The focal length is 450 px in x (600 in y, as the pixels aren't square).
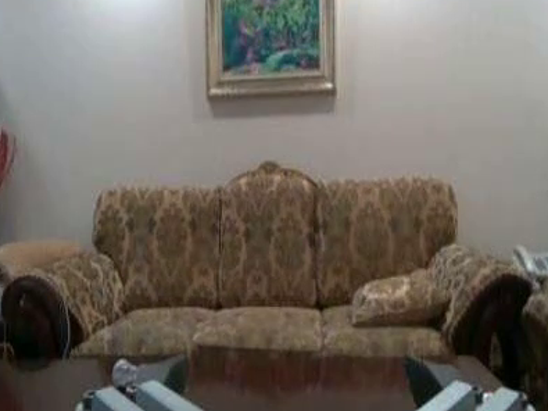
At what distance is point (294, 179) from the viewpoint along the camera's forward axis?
2.595 metres

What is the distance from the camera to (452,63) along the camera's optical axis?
274.5cm

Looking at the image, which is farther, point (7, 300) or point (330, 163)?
point (330, 163)

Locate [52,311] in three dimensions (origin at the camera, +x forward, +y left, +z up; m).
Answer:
(2.013, 1.005, -0.360)

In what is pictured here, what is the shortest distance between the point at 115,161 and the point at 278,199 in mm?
1134

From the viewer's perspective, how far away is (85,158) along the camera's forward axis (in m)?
2.949

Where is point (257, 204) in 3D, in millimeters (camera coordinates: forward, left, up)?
(2566, 98, 2)

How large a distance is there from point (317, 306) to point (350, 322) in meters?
0.413

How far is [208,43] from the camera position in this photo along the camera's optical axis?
2.857 meters

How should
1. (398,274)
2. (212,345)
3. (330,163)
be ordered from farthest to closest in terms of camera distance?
(330,163) > (398,274) > (212,345)

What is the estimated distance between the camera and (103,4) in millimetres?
2926

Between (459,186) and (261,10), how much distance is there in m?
1.475

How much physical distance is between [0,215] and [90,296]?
1234 mm

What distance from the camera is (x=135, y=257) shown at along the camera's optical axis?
2562 millimetres

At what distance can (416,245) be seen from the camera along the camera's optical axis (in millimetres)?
2415

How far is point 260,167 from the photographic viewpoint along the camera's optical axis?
2760 mm

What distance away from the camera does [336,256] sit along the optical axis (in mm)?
2453

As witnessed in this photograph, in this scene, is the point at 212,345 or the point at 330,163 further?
the point at 330,163

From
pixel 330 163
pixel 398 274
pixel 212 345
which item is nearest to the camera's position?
pixel 212 345

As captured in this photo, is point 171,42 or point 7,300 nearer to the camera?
point 7,300

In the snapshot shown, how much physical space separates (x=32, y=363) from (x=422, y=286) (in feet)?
5.197

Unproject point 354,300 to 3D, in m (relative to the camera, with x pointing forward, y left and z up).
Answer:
(2.225, -0.396, -0.354)

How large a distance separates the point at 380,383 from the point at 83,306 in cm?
149.6
